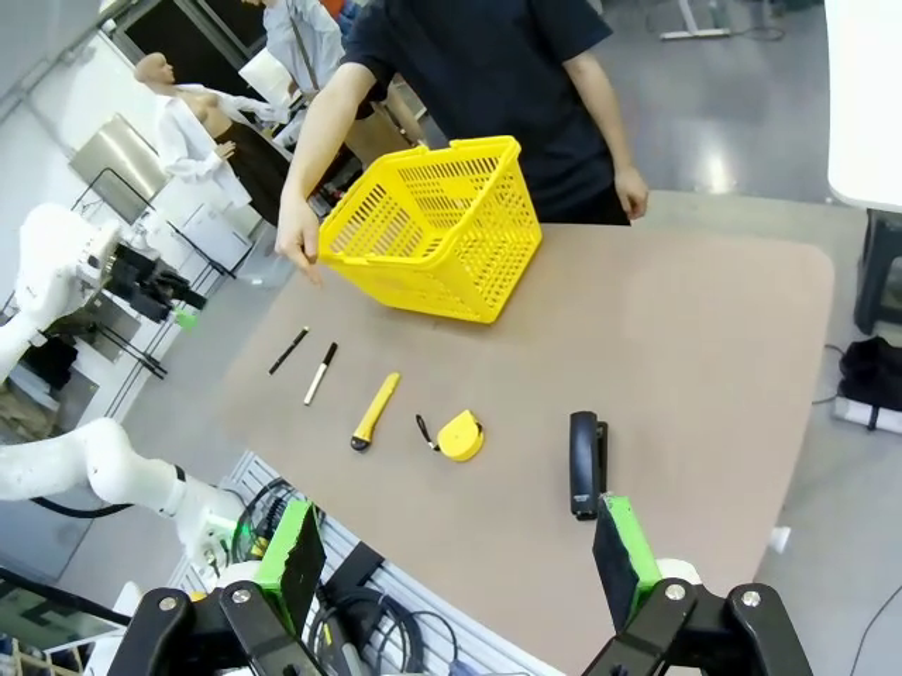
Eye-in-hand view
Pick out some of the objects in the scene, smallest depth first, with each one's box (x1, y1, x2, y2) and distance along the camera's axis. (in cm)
1. black stapler: [569, 411, 607, 520]; 53.6 cm
2. yellow tape measure: [416, 410, 485, 462]; 66.8 cm
3. yellow utility knife: [351, 373, 400, 452]; 77.6 cm
4. yellow plastic basket: [320, 137, 541, 324]; 90.3 cm
5. black bag: [839, 337, 902, 411]; 109.7 cm
6. mannequin: [241, 0, 424, 166]; 178.9 cm
7. mannequin: [135, 54, 289, 225]; 207.1 cm

